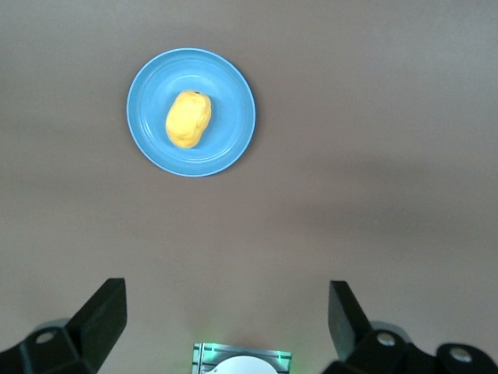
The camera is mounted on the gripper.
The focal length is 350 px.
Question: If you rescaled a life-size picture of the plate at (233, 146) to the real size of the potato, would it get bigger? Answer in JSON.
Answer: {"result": "no"}

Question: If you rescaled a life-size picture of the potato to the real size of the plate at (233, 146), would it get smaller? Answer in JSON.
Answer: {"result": "no"}

